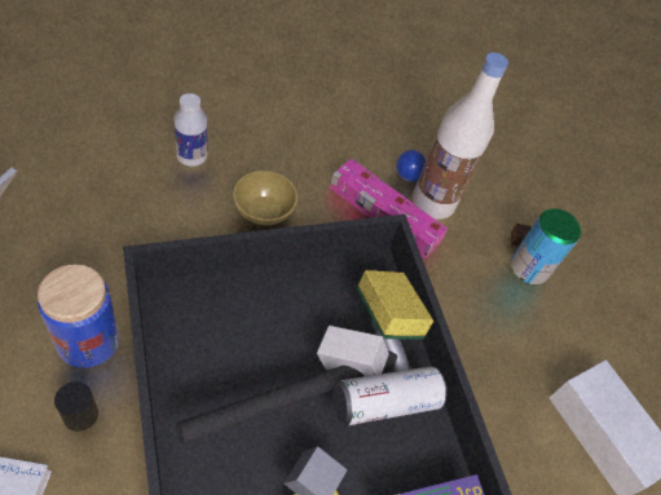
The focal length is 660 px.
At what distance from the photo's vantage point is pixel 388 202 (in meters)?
1.04

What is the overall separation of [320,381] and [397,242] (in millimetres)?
283

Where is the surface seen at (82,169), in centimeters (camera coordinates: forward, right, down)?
(103.2, -38.0, -11.9)

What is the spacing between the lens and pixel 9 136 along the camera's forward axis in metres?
1.05

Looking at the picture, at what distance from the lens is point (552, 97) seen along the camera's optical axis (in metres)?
1.31

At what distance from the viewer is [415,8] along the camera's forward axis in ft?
4.60

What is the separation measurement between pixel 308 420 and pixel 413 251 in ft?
0.91

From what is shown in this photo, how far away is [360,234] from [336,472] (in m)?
0.36

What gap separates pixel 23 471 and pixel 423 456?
474mm

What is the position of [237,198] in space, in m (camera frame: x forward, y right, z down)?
(1.013, -0.141, -0.075)

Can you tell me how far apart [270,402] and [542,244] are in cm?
46.5

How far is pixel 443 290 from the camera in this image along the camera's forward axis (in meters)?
1.01

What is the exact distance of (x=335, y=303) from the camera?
3.156ft

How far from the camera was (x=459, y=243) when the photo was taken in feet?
3.48

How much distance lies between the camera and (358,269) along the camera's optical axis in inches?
39.40

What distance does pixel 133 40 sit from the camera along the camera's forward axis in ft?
3.97

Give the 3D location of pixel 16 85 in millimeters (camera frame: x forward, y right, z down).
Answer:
(1107, -513, -264)

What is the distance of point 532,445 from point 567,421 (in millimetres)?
66
